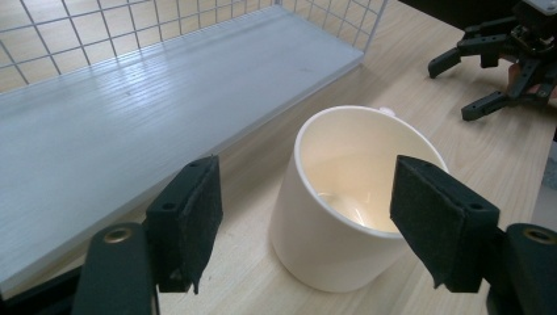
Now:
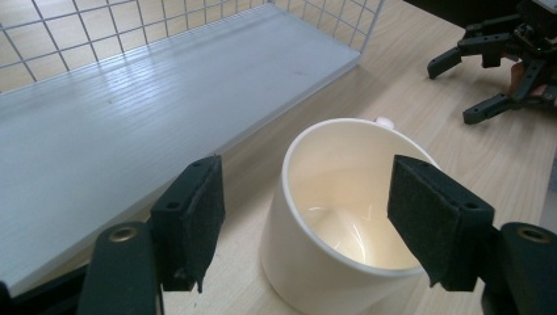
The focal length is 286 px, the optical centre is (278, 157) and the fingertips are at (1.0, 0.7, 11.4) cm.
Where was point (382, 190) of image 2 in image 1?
[385, 177]
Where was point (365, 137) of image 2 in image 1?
[370, 124]
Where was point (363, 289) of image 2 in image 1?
[368, 255]
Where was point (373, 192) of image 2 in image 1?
[376, 177]
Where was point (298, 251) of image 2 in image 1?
[310, 227]
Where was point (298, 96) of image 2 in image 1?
[304, 92]
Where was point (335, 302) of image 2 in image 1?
[342, 273]
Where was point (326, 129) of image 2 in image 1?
[333, 115]
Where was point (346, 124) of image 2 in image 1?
[351, 111]
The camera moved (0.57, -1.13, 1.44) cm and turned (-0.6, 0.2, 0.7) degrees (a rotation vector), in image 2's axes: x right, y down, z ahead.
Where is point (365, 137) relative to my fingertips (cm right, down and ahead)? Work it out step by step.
Match in image 1: (370, 124)
Lens distortion: small
Without the rotation = (370, 124) rotated by (0.6, -0.2, -0.7) degrees = (369, 120)
Shift in y = 120 - 137 = -17 px
Pixels from centre = 120 - 157 = -37 px
Depth = (focal length * move down - pixels from centre * move ahead) / shift = (286 * (-1.13) - (-37) * 1.44) / (-17) = (-323.18 - (-53.28)) / (-17) = -269.9 / (-17) = 15.9 cm
Right of the camera = (x - centre x) * depth / focal length = (365 - 278) * 15.9 / 286 = 4.8 cm
Down from the camera = (y - centre y) * depth / focal length = (137 - 157) * 15.9 / 286 = -1.1 cm
Offset = (right, down, depth) - fingertips = (4.8, -1.1, 15.9) - (1.0, 0.7, 11.4) = (3.8, -1.8, 4.5) cm
Between the fingers? no
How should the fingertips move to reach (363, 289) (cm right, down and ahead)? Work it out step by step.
Match in image 1: (368, 255)
Lens distortion: small
Without the rotation = (368, 255) rotated by (0.6, -0.2, -0.7) degrees = (368, 250)
Shift in y = 250 - 289 = -39 px
Pixels from centre = 250 - 157 = 93 px
Depth = (focal length * move down - pixels from centre * move ahead) / shift = (286 * (-1.13) - 93 * 1.44) / (-39) = (-323.18 - 133.92) / (-39) = -457.1 / (-39) = 11.7 cm
Right of the camera = (x - centre x) * depth / focal length = (363 - 278) * 11.7 / 286 = 3.5 cm
Down from the camera = (y - centre y) * depth / focal length = (289 - 157) * 11.7 / 286 = 5.4 cm
Offset = (right, down, depth) - fingertips = (3.5, 5.4, 11.7) - (1.0, 0.7, 11.4) = (2.5, 4.7, 0.3) cm
Between the fingers? no
